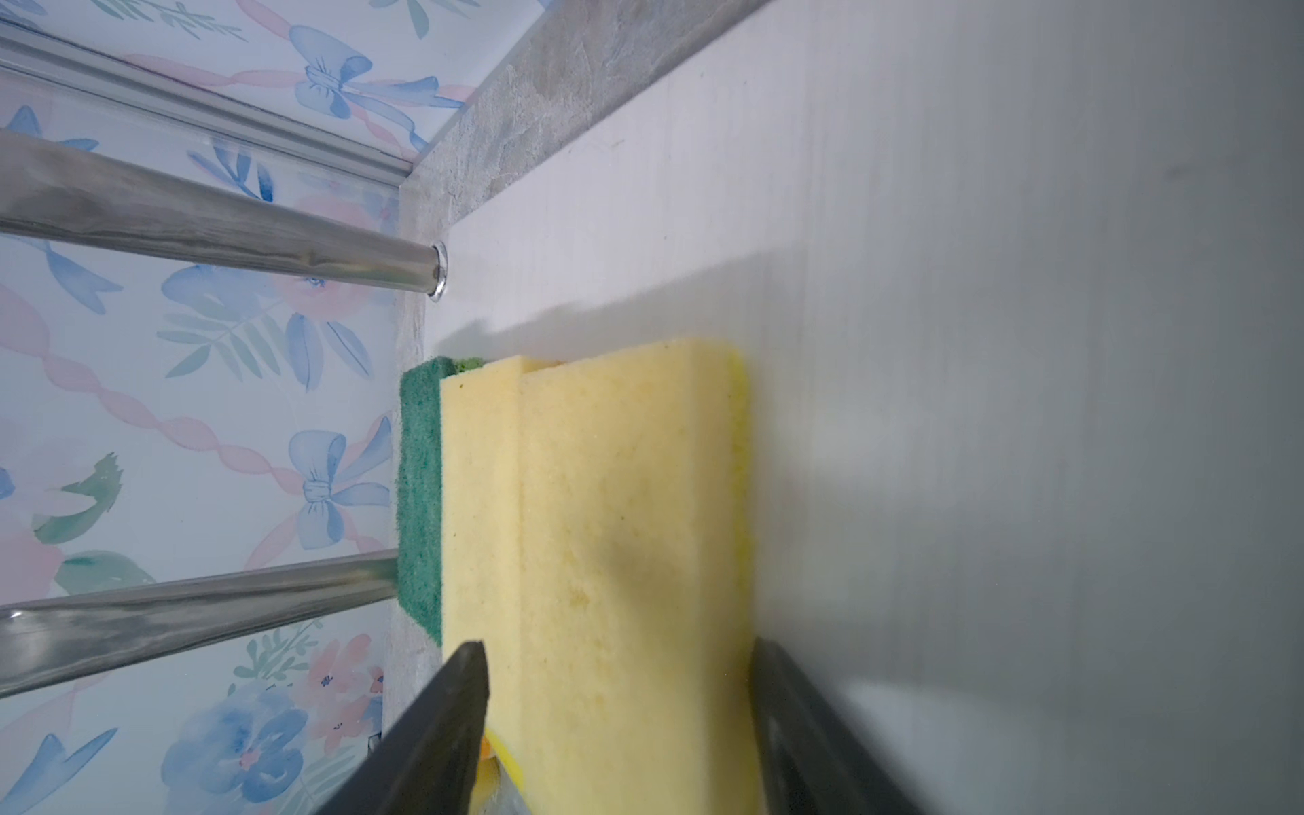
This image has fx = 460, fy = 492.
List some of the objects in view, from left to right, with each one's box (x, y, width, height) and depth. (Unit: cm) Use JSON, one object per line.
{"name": "metal pipe", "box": [0, 131, 447, 168], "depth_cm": 17.2}
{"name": "metal pipe", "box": [0, 551, 397, 147], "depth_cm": 20.1}
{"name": "green scouring pad", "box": [396, 357, 88, 290], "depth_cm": 21.7}

